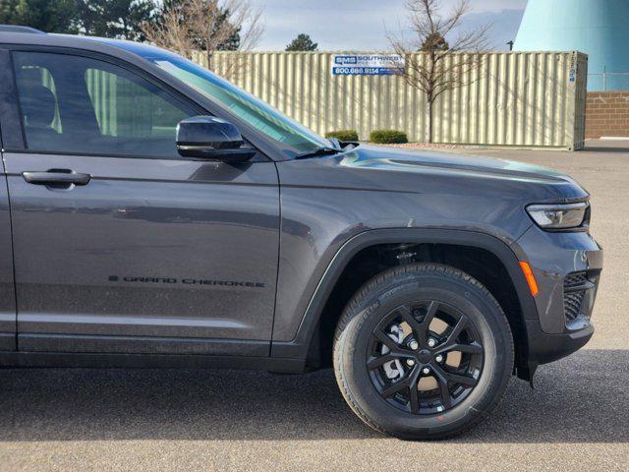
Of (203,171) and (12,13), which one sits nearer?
(203,171)

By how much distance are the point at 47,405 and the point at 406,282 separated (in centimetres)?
188

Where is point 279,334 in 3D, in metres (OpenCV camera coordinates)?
(-0.15, 0.42, 4.02)

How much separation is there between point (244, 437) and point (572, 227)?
171cm

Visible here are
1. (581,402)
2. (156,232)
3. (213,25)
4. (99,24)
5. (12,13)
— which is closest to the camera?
(156,232)

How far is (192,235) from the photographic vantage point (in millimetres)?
3932

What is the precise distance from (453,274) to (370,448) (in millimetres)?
818

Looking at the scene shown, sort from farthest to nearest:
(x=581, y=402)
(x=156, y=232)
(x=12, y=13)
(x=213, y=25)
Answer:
(x=12, y=13), (x=213, y=25), (x=581, y=402), (x=156, y=232)

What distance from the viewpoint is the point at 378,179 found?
13.1 feet

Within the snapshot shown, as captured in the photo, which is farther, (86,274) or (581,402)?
(581,402)

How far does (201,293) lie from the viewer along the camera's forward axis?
397cm

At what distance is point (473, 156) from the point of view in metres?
4.79

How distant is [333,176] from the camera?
157 inches

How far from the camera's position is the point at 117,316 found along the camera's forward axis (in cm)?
400

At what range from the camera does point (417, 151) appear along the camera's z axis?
475cm

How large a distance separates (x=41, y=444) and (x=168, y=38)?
35551 mm

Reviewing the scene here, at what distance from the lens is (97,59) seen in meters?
4.10

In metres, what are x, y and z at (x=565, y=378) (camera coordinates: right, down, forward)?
(1.36, 0.77, 5.09)

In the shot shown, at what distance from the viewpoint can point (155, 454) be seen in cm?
388

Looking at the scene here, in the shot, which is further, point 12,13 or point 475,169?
point 12,13

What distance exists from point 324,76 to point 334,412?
28816mm

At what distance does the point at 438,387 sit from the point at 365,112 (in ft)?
95.4

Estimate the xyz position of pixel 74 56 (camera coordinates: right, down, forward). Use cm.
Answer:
(-105, -79, 412)
